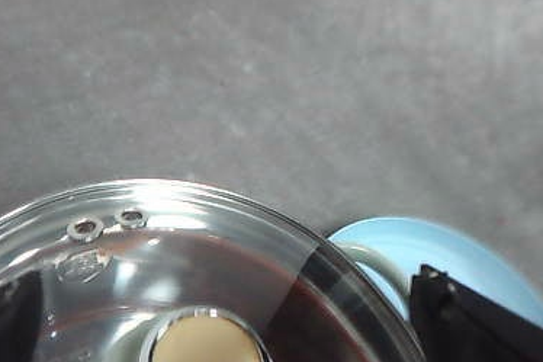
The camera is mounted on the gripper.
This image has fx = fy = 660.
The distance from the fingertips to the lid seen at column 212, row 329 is 10.5 cm.
